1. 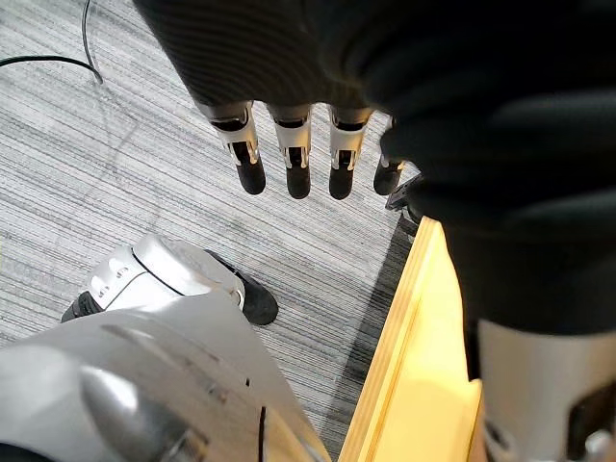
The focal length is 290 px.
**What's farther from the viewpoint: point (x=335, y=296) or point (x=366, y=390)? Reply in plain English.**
Point (x=335, y=296), by depth.

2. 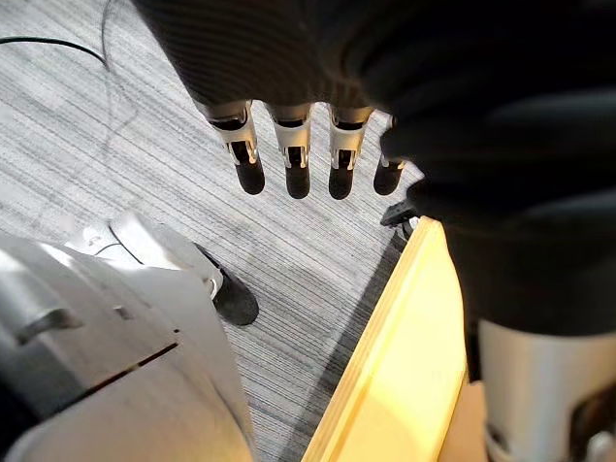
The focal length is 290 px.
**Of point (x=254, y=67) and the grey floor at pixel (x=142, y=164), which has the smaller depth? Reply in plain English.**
Point (x=254, y=67).

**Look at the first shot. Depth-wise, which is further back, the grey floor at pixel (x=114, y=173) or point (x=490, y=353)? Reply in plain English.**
The grey floor at pixel (x=114, y=173) is more distant.

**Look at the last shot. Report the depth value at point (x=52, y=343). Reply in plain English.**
Looks like 77 mm.

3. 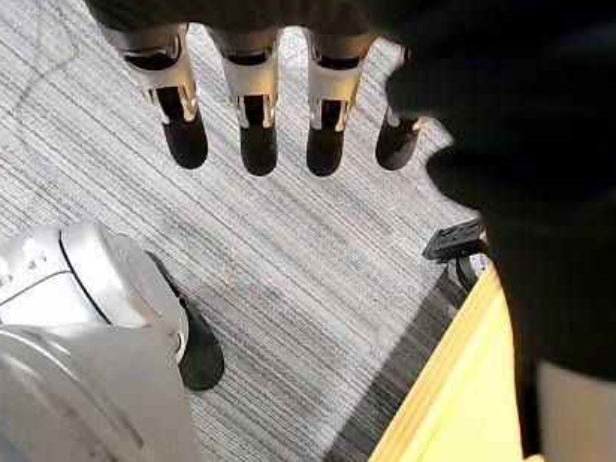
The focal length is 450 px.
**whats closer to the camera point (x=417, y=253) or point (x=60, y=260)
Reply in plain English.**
Point (x=60, y=260) is closer.

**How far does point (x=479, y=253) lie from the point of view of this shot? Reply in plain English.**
It's roughly 595 mm from the lens.

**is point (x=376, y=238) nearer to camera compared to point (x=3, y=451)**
No

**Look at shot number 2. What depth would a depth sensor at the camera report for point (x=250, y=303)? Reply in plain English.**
Approximately 540 mm.

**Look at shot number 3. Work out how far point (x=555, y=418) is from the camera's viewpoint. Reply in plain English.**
Roughly 70 mm from the viewpoint.

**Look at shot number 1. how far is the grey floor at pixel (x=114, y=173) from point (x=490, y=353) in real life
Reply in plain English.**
Straight line: 604 mm.

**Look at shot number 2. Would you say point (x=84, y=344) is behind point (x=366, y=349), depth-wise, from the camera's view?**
No

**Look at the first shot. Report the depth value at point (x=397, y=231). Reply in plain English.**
About 661 mm.

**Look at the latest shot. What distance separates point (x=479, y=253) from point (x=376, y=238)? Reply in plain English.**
Estimated: 139 mm.

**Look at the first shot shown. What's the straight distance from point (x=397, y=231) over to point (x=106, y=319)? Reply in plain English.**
614 mm or so.

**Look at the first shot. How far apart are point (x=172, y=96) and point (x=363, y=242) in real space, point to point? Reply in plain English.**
It comes to 474 mm.

